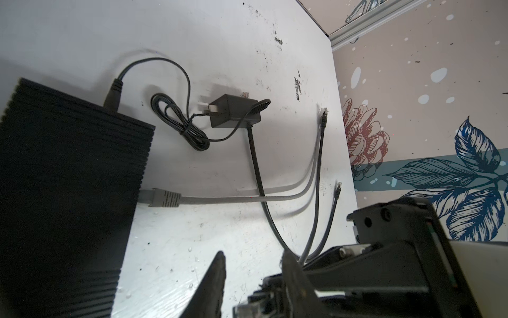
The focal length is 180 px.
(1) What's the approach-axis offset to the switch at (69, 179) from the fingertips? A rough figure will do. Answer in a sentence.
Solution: In the pointing direction, the distance still to close between the jaws and the switch at (69, 179) is 2 cm.
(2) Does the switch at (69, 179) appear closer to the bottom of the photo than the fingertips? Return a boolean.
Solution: False.
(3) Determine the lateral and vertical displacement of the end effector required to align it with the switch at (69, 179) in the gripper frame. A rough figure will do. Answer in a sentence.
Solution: Aligning the claw with the switch at (69, 179) in gripper coordinates takes 10 cm to the left and 3 cm up.
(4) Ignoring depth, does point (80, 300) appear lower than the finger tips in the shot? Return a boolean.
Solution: True.
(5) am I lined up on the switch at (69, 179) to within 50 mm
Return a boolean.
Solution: false
